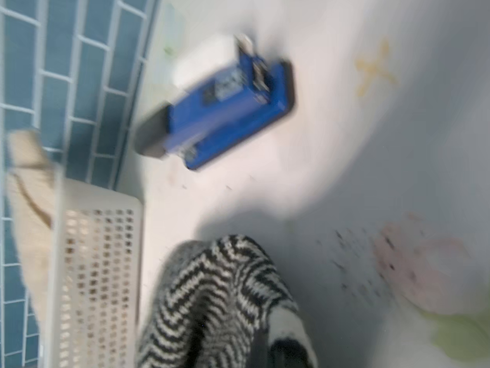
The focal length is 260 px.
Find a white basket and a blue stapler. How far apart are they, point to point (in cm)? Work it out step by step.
White basket: pixel (93, 270), depth ≈ 33.5 cm
Blue stapler: pixel (226, 116), depth ≈ 17.5 cm
Offset across the image ≈ 24.3 cm
Depth offset = 33.5 - 17.5 = 16.0 cm
Total distance = √(offset across the image² + depth offset²) = √(24.3² + 16.0²) = 29.1 cm
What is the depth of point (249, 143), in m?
0.201
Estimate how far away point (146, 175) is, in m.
0.388
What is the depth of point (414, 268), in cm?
11.1
